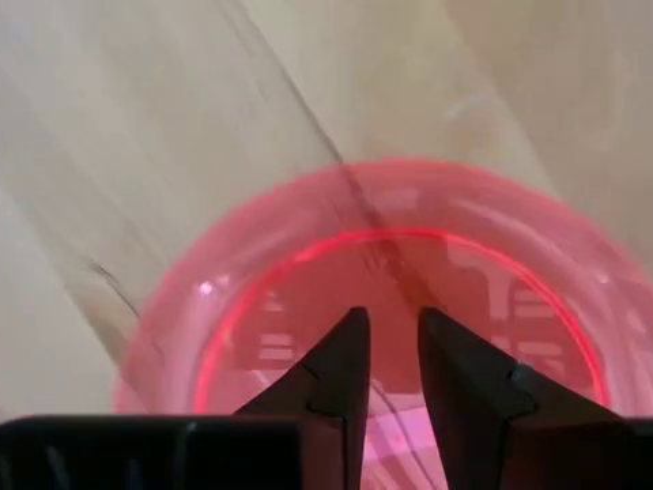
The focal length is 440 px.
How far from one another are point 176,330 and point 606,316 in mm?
135

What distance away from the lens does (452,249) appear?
0.131 m

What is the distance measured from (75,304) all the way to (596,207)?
0.170m

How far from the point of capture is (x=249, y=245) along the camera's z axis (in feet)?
0.462

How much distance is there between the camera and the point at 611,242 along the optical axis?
128mm

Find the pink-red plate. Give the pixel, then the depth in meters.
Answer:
(470, 274), 0.131 meters

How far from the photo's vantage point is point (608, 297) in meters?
0.126

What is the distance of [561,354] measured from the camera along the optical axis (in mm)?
128

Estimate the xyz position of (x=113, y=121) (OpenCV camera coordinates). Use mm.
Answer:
(-68, -40, 147)

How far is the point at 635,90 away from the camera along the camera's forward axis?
0.126m

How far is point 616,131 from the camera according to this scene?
0.416 feet

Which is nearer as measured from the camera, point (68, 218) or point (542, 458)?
point (542, 458)

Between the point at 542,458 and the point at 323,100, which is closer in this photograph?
the point at 542,458

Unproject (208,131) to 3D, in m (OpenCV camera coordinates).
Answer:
(-0.037, -0.036, 0.143)

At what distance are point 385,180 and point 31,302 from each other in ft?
0.408

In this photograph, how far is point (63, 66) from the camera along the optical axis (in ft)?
0.486

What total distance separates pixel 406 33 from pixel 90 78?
0.334ft

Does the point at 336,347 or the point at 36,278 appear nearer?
the point at 336,347
